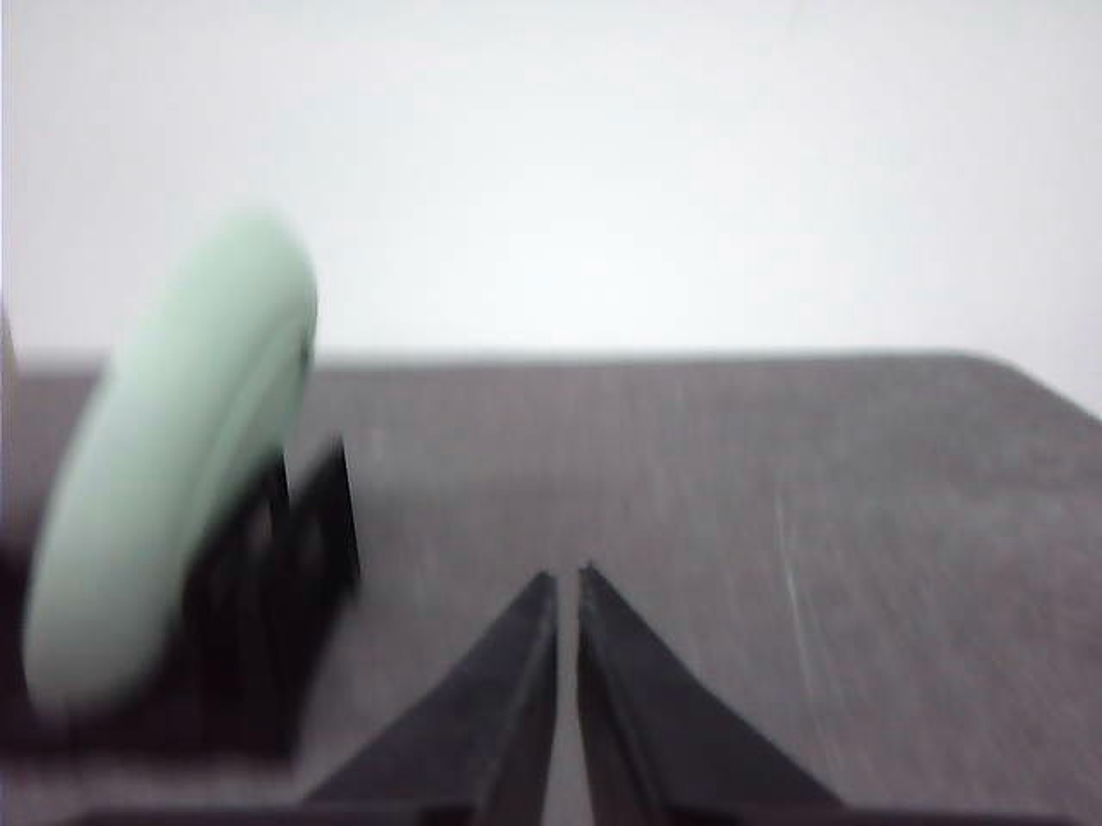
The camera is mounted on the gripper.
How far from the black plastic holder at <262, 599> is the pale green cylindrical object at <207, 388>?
approx. 3.2 inches
